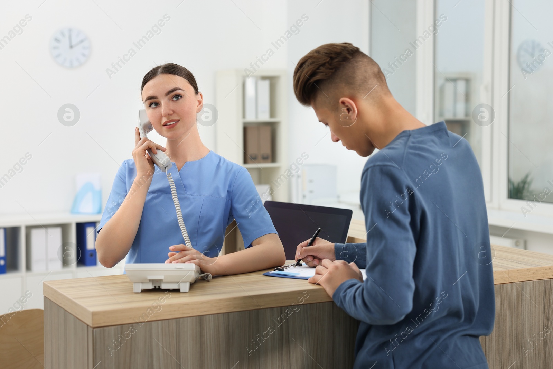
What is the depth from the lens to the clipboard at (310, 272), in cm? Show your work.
Edge pixels: (263, 273), (365, 275)
Physical span across the line of sight ≈ 26.5 cm
Span in pixels = √((365 - 263)² + (275 - 273)²) = 102 px
Focal length ≈ 490 px
Depth = focal length × physical span / span in pixels = 490 × 26.5 / 102 = 127.3 cm
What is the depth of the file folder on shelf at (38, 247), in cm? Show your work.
Edge pixels: (38, 227), (38, 271)
Physical span across the line of sight ≈ 30.7 cm
Span in pixels = 271 - 227 = 44 px
Depth = focal length × physical span / span in pixels = 490 × 30.7 / 44 = 341.9 cm
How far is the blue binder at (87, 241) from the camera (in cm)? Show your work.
Edge pixels: (86, 222), (86, 266)
Physical span across the line of sight ≈ 32.1 cm
Span in pixels = 266 - 222 = 44 px
Depth = focal length × physical span / span in pixels = 490 × 32.1 / 44 = 357.5 cm
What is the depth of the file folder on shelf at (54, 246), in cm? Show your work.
Edge pixels: (54, 227), (54, 270)
Physical span across the line of sight ≈ 30.7 cm
Span in pixels = 270 - 227 = 43 px
Depth = focal length × physical span / span in pixels = 490 × 30.7 / 43 = 349.8 cm
